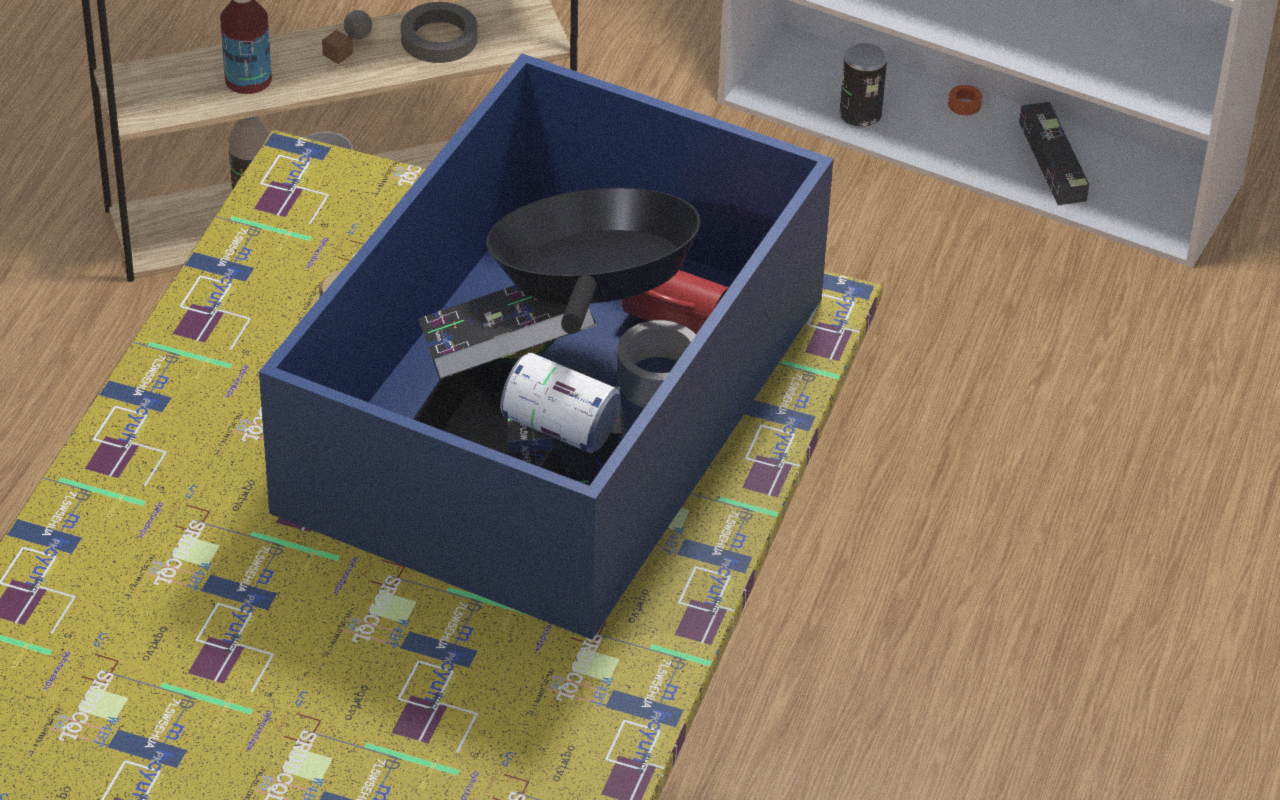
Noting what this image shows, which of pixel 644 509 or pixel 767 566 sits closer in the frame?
pixel 644 509

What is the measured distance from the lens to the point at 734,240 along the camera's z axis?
4125mm

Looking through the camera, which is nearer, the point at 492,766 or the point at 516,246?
the point at 492,766

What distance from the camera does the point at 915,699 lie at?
4.654m

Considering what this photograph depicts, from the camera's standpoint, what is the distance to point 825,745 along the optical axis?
459.4cm

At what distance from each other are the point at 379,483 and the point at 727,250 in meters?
0.608

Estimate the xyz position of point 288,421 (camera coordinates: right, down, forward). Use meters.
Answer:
(-0.376, 0.023, 3.752)

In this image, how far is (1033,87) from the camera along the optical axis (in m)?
5.474

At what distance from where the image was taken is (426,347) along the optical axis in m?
4.063

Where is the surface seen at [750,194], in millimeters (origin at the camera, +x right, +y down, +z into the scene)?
(128, -238, 4064)

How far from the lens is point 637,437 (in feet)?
12.023

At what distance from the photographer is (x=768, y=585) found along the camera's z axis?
479.1 cm

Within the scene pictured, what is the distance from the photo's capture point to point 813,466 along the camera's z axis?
4953 millimetres

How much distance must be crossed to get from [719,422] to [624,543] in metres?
0.242

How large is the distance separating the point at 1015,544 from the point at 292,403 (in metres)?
1.449

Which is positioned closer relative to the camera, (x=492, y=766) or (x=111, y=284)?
(x=492, y=766)

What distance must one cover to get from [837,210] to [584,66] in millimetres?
510
